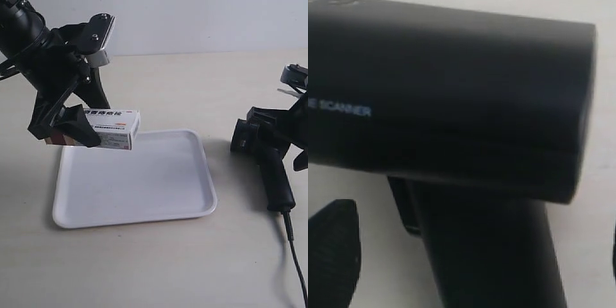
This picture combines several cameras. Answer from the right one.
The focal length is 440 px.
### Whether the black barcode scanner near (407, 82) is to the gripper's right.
no

